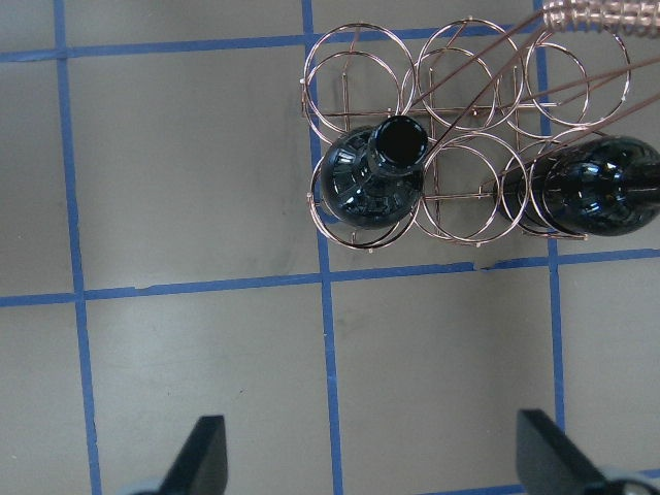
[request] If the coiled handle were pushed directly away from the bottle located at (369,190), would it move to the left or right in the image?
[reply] Right
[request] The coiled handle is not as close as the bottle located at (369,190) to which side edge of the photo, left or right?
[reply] Left
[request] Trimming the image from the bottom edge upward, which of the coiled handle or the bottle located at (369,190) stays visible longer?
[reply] The coiled handle
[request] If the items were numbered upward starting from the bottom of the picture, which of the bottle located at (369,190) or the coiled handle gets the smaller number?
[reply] The bottle
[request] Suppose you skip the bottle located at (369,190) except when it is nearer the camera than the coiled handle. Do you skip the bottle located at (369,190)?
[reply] Yes
